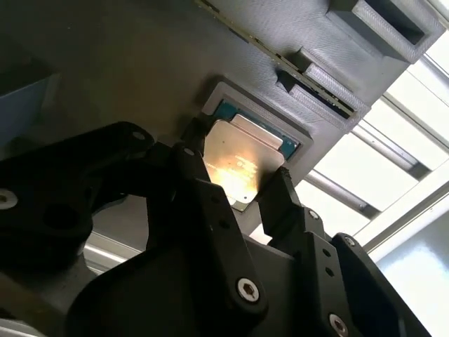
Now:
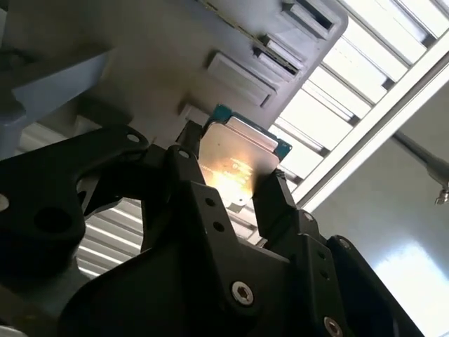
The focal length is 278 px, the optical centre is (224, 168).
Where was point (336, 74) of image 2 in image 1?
[402, 108]
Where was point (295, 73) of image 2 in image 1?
[348, 116]
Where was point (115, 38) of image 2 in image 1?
[55, 58]
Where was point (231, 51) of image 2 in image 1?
[241, 77]
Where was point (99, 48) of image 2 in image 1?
[24, 77]
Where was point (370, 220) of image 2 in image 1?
hidden
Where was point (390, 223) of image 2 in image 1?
hidden
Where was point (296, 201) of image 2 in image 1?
hidden
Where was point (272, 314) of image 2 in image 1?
on the gripper
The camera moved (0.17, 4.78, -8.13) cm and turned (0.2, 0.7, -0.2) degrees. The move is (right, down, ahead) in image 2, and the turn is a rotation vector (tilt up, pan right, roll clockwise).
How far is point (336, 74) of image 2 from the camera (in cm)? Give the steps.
Same point in image 1: (402, 108)
Lens distortion: small
Corrected for the turn = (402, 108) rotated by (-0.2, -0.7, 0.2) degrees = (397, 110)
Disparity in x = 397 - 336 = 61 px
Pixels from centre = 397 - 224 = 173 px
Depth = (focal length * move right - pixels from centre * move ahead) / disparity = (278 * 0.17 - 173 * (-8.13)) / 61 = (47.26 - (-1406.49)) / 61 = 1453.75 / 61 = 23.8 cm
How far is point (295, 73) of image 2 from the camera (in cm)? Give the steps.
Same point in image 1: (348, 116)
Lens distortion: small
Corrected for the turn = (348, 116) rotated by (-0.2, -0.7, 0.2) degrees = (344, 118)
Disparity in x = 344 - 295 = 49 px
Pixels from centre = 344 - 224 = 120 px
Depth = (focal length * move right - pixels from centre * move ahead) / disparity = (278 * 0.17 - 120 * (-8.13)) / 49 = (47.26 - (-975.6)) / 49 = 1022.86 / 49 = 20.9 cm
